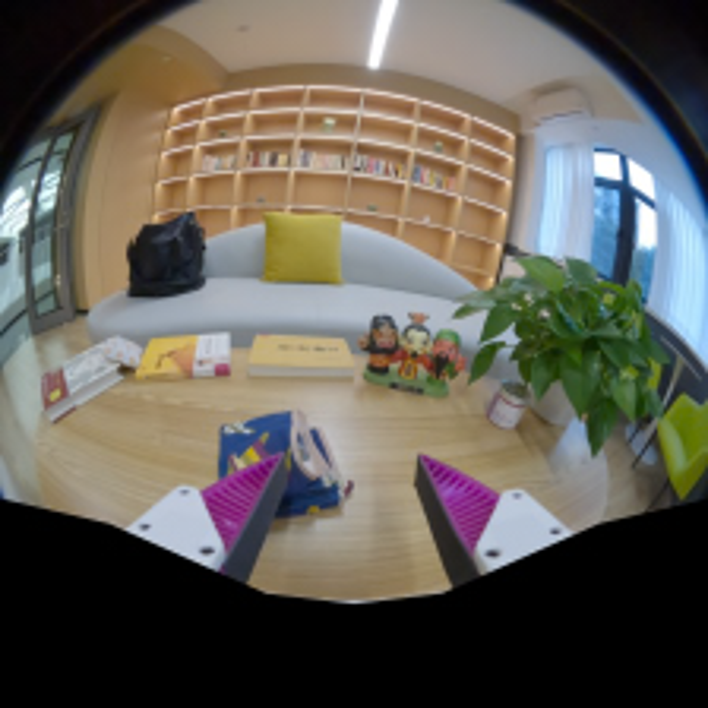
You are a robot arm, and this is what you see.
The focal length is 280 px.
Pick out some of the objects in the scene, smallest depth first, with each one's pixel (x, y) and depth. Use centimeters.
white tin can: [510, 402]; 42.8 cm
yellow and white book: [181, 355]; 48.1 cm
colorful cartoon figurine: [447, 361]; 50.3 cm
colorful cartoon figurine: [415, 342]; 50.4 cm
colorful cartoon figurine: [380, 342]; 51.1 cm
yellow and white book: [270, 355]; 52.1 cm
black leather bag: [162, 260]; 85.8 cm
yellow pillow: [298, 248]; 126.0 cm
light gray sofa: [384, 273]; 143.3 cm
wooden bookshelf: [437, 178]; 241.6 cm

